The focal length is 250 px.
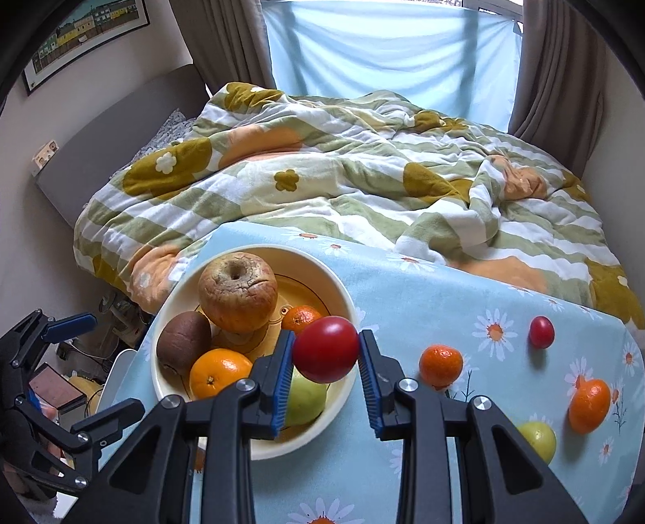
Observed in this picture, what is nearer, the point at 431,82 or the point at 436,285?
the point at 436,285

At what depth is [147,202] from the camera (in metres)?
0.65

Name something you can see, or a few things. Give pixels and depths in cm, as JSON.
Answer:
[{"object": "counter", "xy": [425, 298], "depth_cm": 23.4}, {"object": "red tomato", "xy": [325, 349], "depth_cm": 10.3}, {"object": "crowded bowl", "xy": [344, 290], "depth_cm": 20.9}]

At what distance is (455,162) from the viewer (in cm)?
65.8

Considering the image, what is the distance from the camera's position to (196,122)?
0.80m

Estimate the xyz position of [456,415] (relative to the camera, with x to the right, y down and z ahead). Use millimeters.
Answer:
(46, 52, 64)

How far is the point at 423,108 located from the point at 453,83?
0.33m

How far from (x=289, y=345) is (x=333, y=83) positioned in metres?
1.47

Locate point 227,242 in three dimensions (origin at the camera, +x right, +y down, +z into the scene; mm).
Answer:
(-125, -26, 314)

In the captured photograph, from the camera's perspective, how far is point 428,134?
2.581ft

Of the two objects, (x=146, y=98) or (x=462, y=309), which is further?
(x=146, y=98)

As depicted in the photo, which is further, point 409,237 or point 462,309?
point 409,237

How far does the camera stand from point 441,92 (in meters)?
0.97

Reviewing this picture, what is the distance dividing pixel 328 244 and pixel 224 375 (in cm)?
19.0

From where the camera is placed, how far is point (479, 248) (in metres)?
0.45

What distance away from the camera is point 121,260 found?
1.954ft

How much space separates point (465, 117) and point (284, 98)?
957 mm

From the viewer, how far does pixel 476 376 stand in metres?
0.18
